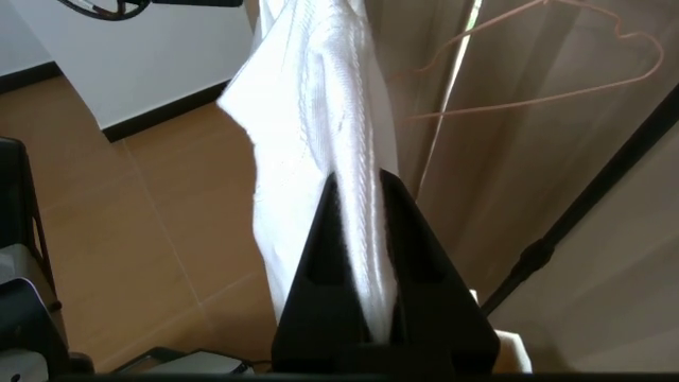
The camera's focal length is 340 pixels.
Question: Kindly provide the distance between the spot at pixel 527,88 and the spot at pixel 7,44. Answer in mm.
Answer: My estimate is 2513 millimetres.

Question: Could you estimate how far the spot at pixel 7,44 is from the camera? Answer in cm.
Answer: 179.6 centimetres, roughly.

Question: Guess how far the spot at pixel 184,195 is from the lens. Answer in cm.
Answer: Somewhere near 159.3 centimetres.

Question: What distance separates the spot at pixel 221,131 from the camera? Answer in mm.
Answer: 1887 millimetres from the camera.

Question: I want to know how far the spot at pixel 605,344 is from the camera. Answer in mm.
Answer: The depth is 884 millimetres.

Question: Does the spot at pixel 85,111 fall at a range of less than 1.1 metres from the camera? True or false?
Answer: False.

